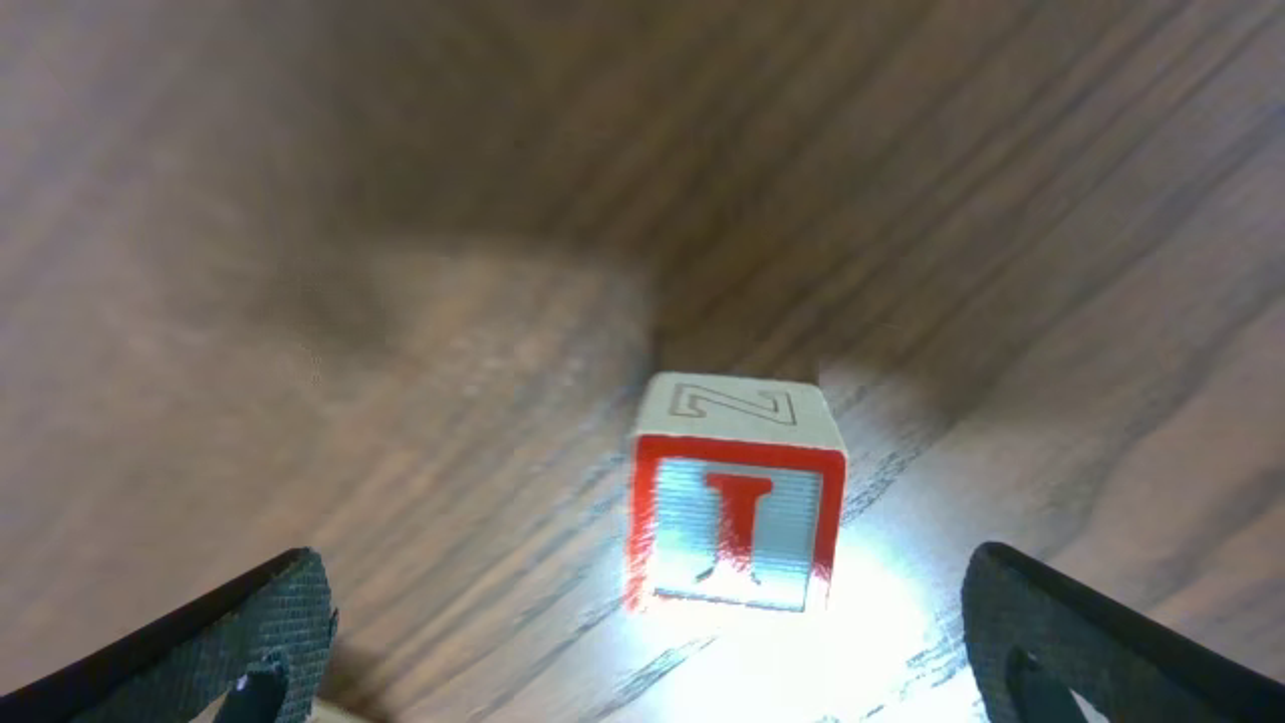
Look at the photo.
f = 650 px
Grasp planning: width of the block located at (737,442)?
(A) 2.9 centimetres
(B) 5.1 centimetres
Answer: A
